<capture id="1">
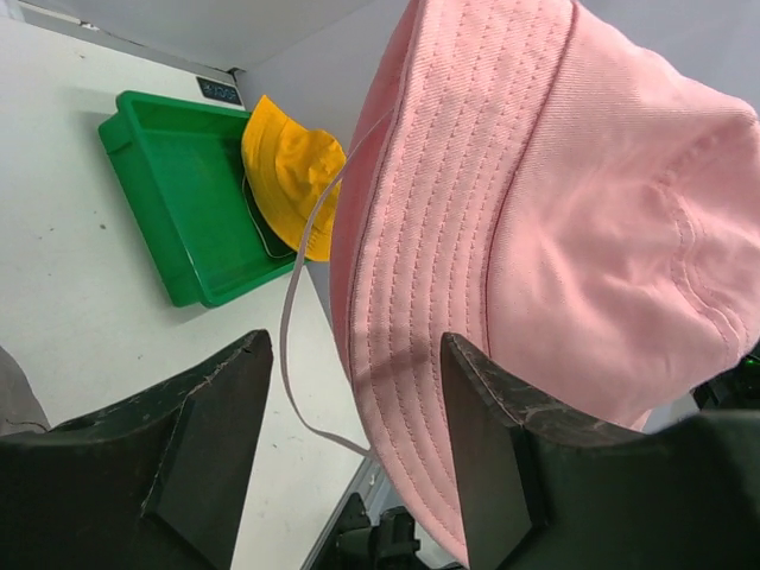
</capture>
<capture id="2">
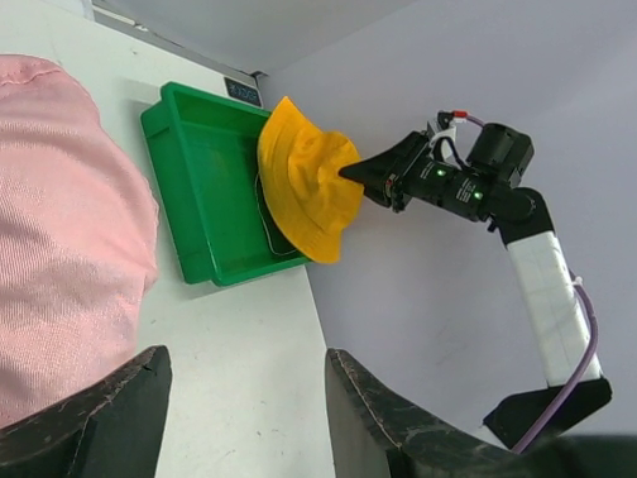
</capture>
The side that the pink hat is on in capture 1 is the right.
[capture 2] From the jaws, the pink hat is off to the left as seen in the photo.
